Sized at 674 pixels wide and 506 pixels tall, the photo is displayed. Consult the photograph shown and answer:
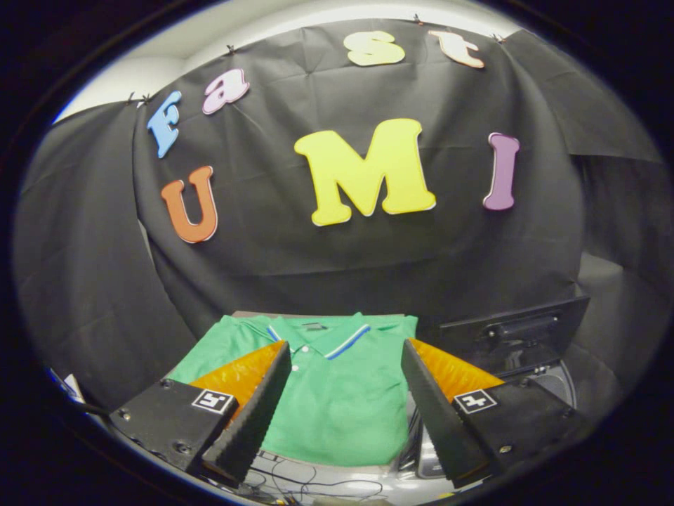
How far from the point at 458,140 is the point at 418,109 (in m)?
0.163

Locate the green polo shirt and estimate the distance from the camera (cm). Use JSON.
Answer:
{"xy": [340, 407], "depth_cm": 18.0}

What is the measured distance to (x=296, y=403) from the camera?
7.54 inches

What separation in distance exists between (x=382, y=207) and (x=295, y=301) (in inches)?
19.91

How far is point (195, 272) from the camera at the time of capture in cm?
84.7

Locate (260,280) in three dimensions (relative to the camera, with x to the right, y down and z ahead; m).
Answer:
(-0.290, 0.119, 0.822)

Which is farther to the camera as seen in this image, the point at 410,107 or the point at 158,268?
the point at 158,268

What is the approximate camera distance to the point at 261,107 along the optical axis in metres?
0.559

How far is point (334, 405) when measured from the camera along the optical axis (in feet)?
0.605

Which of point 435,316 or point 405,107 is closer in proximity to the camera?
point 405,107

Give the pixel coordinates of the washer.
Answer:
(526,351)

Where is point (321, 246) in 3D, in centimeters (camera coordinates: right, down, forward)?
(-5.1, -2.5, 73.3)

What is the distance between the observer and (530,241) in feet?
1.943

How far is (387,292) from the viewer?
773 mm

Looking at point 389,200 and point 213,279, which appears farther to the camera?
point 213,279

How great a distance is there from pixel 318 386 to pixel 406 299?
63.0 centimetres

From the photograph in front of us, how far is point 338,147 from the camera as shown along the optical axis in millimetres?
582

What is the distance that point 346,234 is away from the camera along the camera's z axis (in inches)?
27.75

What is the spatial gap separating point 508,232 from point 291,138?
2.626 ft
